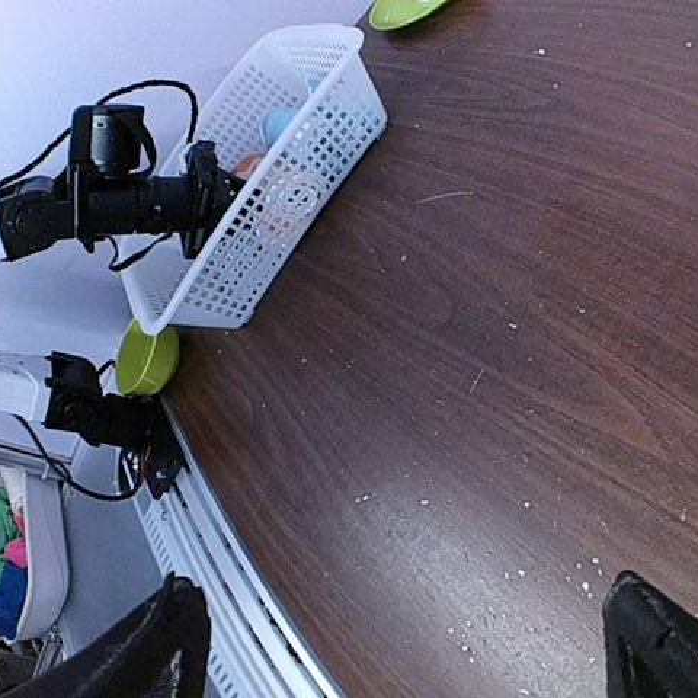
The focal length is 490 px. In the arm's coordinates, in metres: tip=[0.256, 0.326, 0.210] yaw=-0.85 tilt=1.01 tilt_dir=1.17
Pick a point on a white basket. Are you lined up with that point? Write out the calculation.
White basket: pixel (215, 290)
Where the gripper would land if it went straight down: (605, 572)
Error right in the image ≈ -0.287 m
Error up in the image ≈ 0.251 m
Image right, in the arm's axes = (cos(yaw), sin(yaw)) = (cos(-0.85), sin(-0.85)) = (0.660, -0.751)
Image up, in the arm's axes = (-sin(yaw), cos(yaw)) = (0.751, 0.660)
Move = error right × image right + error up × image up = -0.287 × (0.660, -0.751) + 0.251 × (0.751, 0.660) = (-0.001, 0.381) m
New position = tip + move = (0.256, 0.326) + (-0.001, 0.381) = (0.255, 0.707) m
Distance to move = √((-0.001)² + 0.381²) = 0.381 m
Lined up (within 0.02 m)? 0.381 ≥ 0.02, so no
